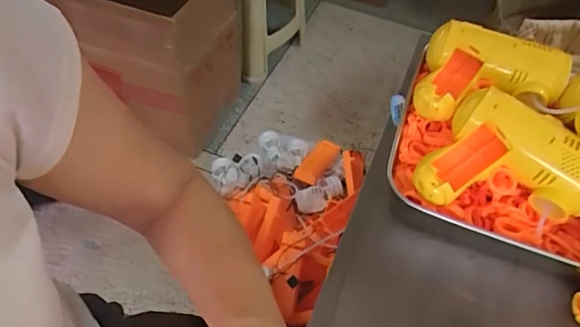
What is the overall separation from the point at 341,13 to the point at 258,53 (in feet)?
1.526

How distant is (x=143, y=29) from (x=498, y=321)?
0.930m

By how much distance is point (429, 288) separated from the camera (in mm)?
384

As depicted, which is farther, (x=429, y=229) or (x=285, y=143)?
(x=285, y=143)

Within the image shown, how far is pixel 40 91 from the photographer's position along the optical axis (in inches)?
8.68

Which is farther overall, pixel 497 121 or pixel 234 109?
pixel 234 109

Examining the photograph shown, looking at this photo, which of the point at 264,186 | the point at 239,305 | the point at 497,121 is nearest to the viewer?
the point at 239,305

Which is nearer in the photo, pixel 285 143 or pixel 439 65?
pixel 439 65

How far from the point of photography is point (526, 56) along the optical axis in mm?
430

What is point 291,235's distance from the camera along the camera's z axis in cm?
57.6

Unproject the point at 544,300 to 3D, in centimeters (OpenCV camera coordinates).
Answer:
(21.7, 11.7, 38.1)

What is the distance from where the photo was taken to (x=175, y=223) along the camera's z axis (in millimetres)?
335

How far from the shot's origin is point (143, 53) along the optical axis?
3.612ft

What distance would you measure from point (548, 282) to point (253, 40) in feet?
4.056

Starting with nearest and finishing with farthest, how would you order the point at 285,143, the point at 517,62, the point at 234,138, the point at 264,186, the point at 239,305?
the point at 239,305
the point at 517,62
the point at 264,186
the point at 285,143
the point at 234,138

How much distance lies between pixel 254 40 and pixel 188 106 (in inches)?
13.54

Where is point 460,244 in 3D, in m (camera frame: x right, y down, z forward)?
(0.155, 0.073, 0.407)

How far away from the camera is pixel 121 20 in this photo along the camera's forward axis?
101.3cm

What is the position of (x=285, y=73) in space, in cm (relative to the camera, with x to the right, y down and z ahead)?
(-1.7, -32.2, 161.3)

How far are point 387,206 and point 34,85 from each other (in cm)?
32.2

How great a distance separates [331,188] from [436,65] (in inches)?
10.37

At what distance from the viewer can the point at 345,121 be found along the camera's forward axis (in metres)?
1.478

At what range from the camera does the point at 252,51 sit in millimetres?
1489
